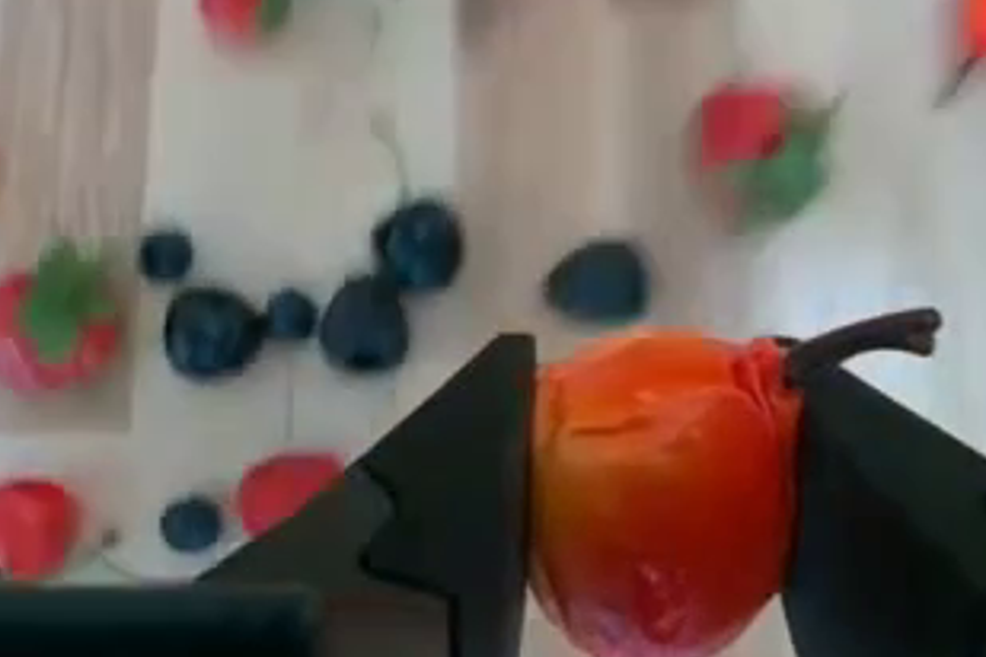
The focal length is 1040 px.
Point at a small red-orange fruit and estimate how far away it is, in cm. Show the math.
Pixel: (662, 492)
Endpoints: (729, 340), (750, 620)
Apparent size = √((750 − 729)² + (620 − 340)²) = 281 px
True size ≈ 2.4 cm
Depth = focal length × true size ÷ apparent size = 1040 × 2.4 ÷ 281 = 8.9 cm
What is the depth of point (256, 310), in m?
0.27
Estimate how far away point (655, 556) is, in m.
0.09
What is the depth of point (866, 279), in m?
0.28
